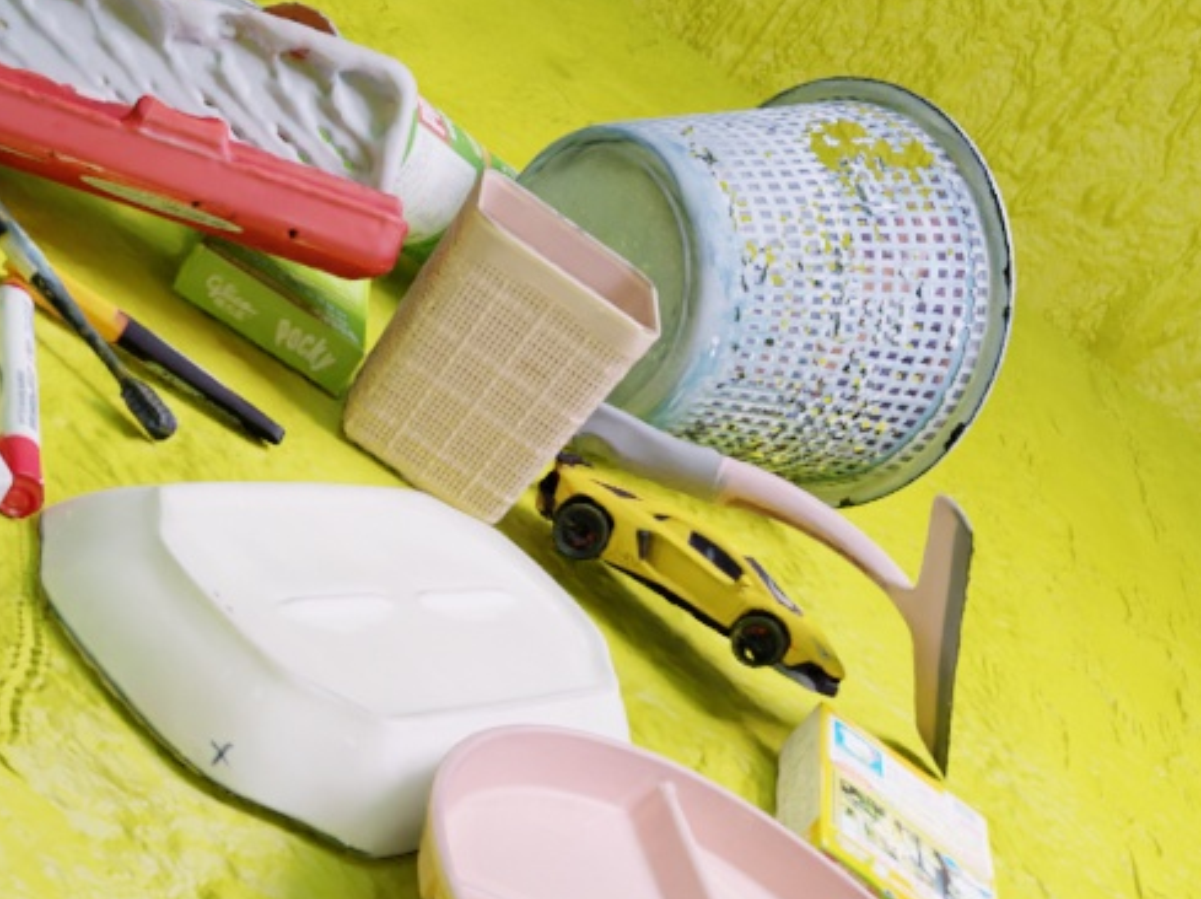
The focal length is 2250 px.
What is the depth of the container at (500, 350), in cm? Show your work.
Endpoints: (583, 231), (405, 482)
Physical size ≈ 12.7 cm
Apparent size = √((583 - 405)² + (482 - 231)²) = 308 px
Depth = focal length × physical size / apparent size = 2250 × 12.7 / 308 = 92.8 cm
